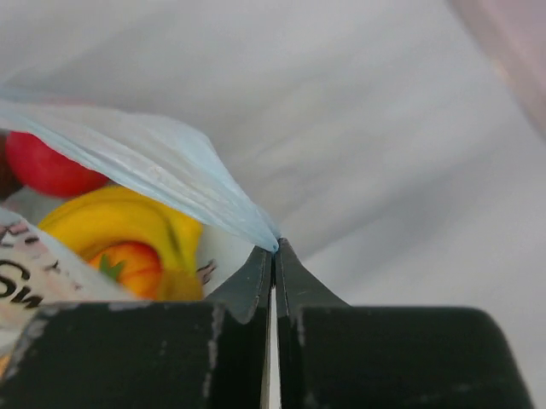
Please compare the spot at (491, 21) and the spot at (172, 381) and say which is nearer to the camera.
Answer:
spot at (172, 381)
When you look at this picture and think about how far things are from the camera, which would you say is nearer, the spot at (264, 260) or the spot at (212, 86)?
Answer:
spot at (264, 260)
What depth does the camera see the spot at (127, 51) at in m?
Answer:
0.327
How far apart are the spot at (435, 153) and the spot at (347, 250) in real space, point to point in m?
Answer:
0.121
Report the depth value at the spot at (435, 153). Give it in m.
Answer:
0.305
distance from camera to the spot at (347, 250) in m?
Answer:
0.303
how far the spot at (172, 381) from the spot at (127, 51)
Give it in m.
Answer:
0.369
